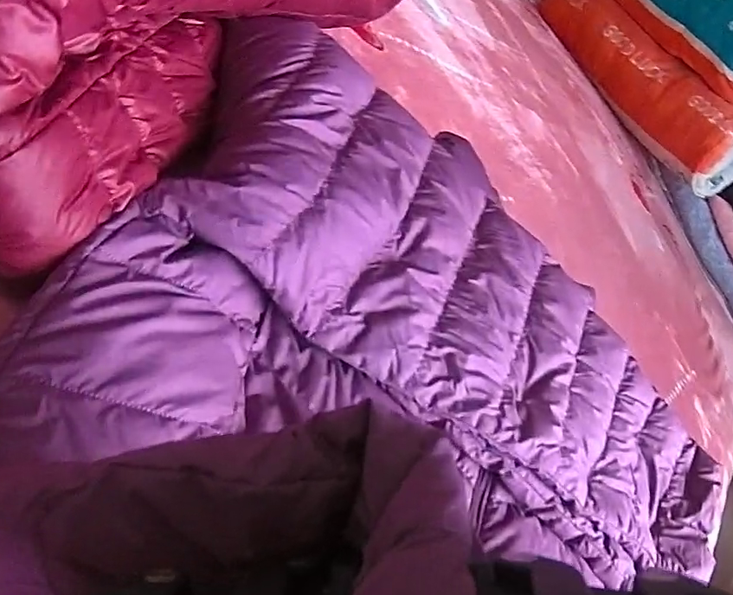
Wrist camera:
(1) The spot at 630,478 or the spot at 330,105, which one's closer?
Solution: The spot at 330,105
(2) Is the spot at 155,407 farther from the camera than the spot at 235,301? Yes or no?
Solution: No
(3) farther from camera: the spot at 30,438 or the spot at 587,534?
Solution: The spot at 587,534
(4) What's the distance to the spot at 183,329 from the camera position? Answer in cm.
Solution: Approximately 23 centimetres
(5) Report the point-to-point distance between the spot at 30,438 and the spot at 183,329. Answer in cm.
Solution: Approximately 7 centimetres
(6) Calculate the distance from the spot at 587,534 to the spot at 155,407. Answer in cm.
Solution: Approximately 27 centimetres
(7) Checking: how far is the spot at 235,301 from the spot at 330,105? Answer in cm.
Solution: Approximately 12 centimetres
